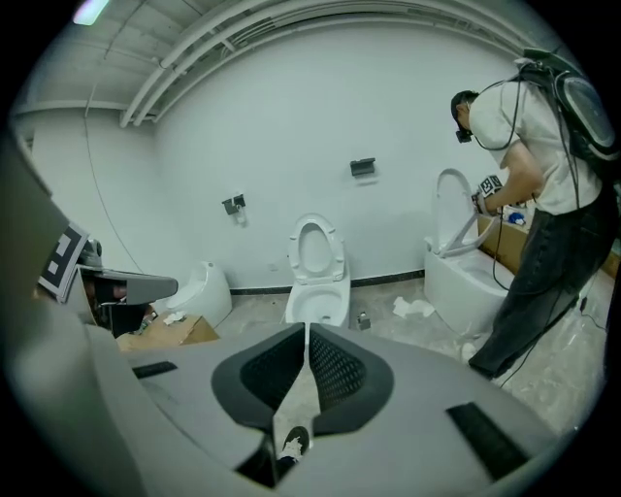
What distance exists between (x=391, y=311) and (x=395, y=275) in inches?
15.28

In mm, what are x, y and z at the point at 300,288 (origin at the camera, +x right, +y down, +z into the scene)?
(-61, 264, 932)

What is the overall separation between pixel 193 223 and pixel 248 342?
191.2cm

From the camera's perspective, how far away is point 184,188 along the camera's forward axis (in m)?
1.259

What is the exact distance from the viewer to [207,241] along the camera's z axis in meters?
1.482

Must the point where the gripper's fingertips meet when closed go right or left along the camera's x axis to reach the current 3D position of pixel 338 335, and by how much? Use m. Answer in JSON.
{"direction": "right", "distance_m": 0.024}

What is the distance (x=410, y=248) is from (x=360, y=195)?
64.5cm

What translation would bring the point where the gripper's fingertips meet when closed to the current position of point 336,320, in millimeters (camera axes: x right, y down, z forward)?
(129, 280, 520)

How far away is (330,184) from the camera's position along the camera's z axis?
3.491 ft

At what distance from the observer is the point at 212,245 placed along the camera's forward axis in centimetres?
148.7

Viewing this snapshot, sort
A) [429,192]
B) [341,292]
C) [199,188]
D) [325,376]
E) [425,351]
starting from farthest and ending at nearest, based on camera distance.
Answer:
[199,188] → [429,192] → [341,292] → [325,376] → [425,351]

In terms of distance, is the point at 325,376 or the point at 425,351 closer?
the point at 425,351

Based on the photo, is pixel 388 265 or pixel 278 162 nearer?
pixel 278 162

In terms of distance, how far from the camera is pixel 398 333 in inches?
31.65

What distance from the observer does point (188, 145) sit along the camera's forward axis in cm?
105.0

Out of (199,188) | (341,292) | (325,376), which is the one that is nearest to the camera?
(325,376)

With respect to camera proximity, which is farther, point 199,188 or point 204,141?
point 199,188

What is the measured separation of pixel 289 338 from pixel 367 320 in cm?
67.5

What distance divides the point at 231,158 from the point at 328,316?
1509 mm

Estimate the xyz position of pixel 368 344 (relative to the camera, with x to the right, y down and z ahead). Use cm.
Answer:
(3.2, 5.3, 6.9)

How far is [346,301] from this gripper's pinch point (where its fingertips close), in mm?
690

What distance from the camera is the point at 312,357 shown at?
0.091 metres

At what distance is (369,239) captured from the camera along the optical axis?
117.6cm

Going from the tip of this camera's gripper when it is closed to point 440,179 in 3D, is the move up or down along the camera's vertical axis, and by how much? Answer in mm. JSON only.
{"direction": "up", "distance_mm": 488}

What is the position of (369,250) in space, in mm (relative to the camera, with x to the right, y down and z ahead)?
(516, 23, 1216)

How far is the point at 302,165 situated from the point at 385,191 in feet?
2.205

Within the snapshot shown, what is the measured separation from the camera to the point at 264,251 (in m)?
1.396
